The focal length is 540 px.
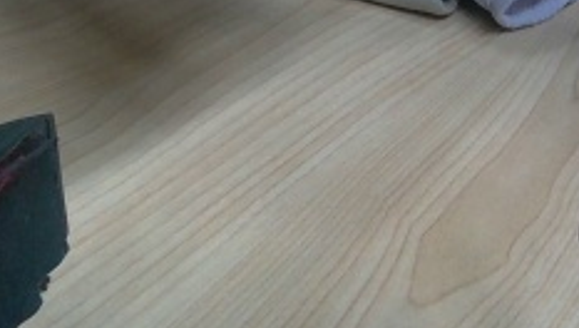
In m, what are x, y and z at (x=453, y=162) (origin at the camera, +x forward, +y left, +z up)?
(0.188, -0.056, 0.001)

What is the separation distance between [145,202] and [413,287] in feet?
0.269

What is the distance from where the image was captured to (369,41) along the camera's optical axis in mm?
242

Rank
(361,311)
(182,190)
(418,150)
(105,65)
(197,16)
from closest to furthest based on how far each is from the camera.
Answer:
(361,311) < (182,190) < (418,150) < (105,65) < (197,16)

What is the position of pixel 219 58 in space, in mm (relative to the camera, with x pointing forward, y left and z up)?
(224, 29, 45)

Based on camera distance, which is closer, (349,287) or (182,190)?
(349,287)

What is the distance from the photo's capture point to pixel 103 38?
23.0cm

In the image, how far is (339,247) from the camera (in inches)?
6.24

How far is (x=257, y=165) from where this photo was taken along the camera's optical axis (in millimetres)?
181

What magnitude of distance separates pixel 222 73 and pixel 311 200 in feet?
0.244

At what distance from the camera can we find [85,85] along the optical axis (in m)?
0.205

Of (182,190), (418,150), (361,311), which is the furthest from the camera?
(418,150)

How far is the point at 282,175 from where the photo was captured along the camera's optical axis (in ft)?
0.582

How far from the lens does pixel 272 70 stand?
0.721 ft

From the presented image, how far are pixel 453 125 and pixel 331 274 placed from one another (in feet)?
0.276

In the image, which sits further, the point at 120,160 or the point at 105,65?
the point at 105,65

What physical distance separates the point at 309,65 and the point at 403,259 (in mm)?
99

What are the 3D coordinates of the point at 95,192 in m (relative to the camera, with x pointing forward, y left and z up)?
(0.167, 0.060, -0.009)

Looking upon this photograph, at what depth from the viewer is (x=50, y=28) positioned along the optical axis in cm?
23.3

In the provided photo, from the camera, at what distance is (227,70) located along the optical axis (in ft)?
0.714

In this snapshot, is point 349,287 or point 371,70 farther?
point 371,70

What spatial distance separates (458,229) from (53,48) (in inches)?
6.85

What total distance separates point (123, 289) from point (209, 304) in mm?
23
